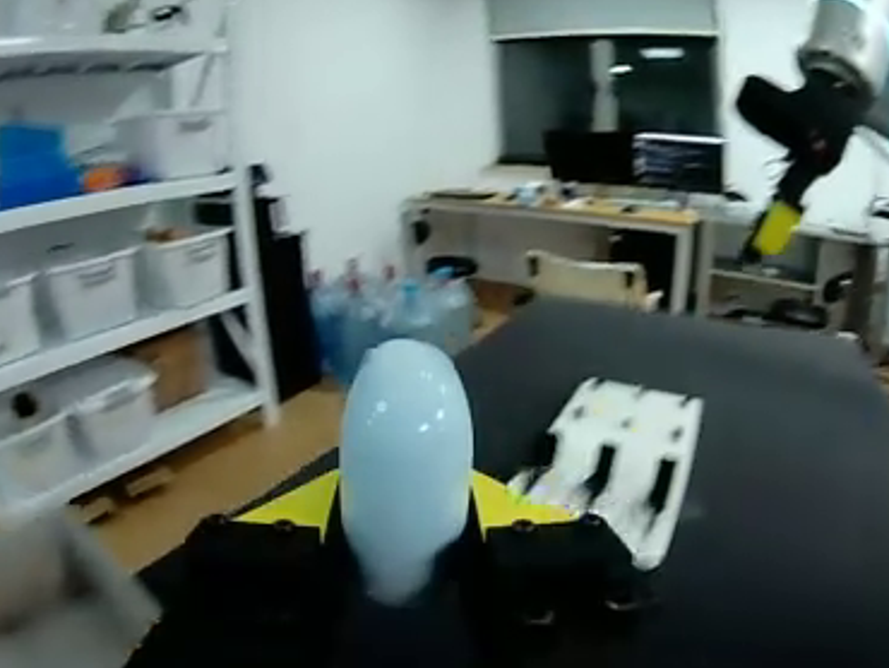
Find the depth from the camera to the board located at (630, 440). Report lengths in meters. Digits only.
0.484
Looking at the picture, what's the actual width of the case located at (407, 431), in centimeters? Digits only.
2.5
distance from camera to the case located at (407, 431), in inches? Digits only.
3.4
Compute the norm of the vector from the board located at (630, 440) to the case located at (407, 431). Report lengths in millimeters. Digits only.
487
